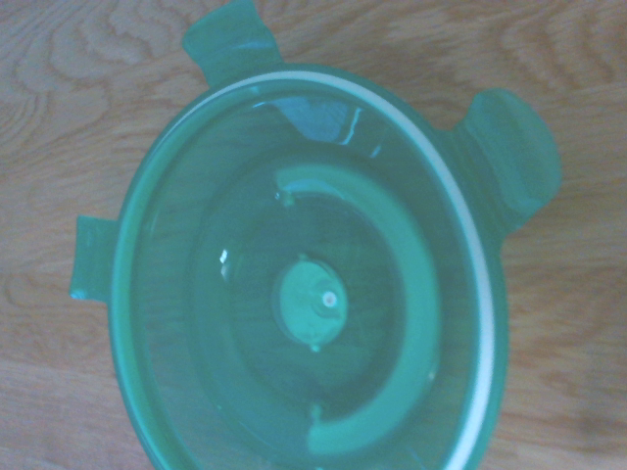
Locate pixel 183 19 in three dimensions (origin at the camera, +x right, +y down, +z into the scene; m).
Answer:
(-0.063, -0.102, 0.288)

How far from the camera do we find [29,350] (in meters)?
0.354

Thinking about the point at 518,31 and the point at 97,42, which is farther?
the point at 97,42

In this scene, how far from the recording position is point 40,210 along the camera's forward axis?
1.153ft

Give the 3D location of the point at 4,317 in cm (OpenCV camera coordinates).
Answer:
(-19.2, 5.5, 37.1)

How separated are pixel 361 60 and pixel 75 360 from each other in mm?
226

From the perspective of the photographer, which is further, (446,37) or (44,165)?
(44,165)

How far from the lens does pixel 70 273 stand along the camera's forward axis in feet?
1.094

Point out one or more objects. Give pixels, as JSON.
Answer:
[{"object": "lid", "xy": [313, 284]}]

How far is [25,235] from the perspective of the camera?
14.15 inches

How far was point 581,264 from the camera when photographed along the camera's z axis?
174mm

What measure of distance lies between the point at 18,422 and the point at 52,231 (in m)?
0.118

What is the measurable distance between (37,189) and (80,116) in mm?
57

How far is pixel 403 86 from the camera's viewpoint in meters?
0.212

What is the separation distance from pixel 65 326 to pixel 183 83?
6.04 inches

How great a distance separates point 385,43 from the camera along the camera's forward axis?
0.220 meters

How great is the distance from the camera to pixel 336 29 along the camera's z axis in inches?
9.26
